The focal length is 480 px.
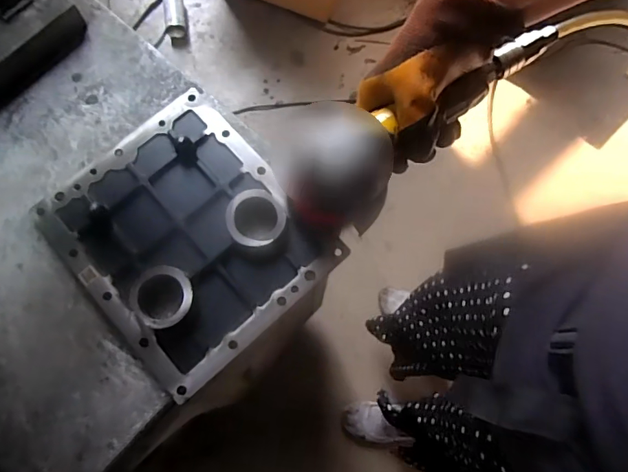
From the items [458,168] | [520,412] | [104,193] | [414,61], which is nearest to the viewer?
[520,412]

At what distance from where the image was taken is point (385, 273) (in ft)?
3.962

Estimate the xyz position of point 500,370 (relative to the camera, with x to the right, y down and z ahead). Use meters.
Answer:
(0.143, 0.103, 0.365)

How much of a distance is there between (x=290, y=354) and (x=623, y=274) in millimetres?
1012

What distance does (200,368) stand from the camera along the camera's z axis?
43.2cm

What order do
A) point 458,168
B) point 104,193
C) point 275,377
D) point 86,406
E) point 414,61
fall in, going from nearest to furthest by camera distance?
point 414,61, point 86,406, point 104,193, point 275,377, point 458,168

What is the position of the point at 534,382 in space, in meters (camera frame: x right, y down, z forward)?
(0.144, 0.096, 0.312)

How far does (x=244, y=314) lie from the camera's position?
0.447 m

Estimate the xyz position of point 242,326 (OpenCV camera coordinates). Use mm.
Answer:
(-67, 85, 445)

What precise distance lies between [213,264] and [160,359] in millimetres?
99

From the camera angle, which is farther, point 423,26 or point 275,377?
point 275,377

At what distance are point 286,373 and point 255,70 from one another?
2.836 feet

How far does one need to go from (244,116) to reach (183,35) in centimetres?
33.1

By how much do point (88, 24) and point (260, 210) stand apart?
0.297m

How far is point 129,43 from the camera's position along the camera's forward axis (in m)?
0.541

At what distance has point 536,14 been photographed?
34.3 cm

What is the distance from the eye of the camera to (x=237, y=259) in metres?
0.461

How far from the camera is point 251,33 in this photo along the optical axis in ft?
4.695

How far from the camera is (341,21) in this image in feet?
4.763

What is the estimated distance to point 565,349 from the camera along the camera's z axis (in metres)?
0.290

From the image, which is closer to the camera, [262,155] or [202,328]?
[202,328]

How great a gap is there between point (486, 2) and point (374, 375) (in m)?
0.974

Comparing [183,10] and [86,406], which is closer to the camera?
[86,406]
